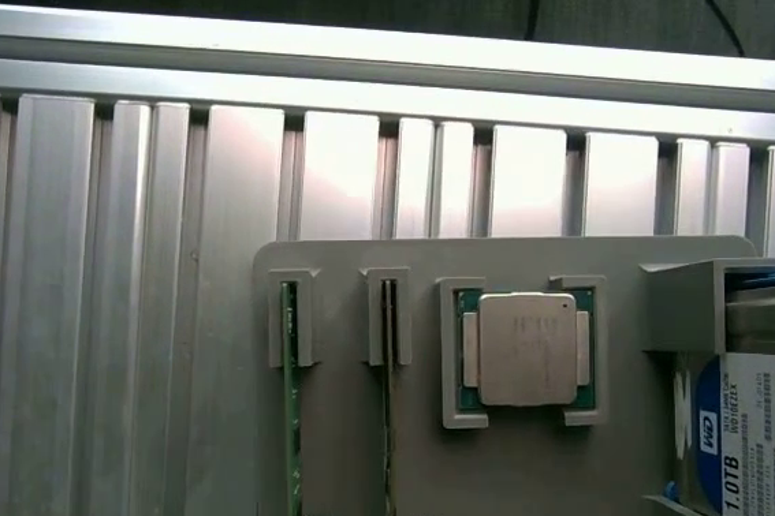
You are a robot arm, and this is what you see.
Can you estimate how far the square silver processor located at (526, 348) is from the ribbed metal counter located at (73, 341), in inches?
About 7.2 inches.

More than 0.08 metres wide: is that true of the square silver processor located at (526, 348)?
No.

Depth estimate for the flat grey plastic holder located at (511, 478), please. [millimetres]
About 217 millimetres.

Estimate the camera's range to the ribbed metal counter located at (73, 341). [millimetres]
About 224 millimetres.

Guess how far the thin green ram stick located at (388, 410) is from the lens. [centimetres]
About 20.7 centimetres.

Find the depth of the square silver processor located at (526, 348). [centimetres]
About 20.3 centimetres.

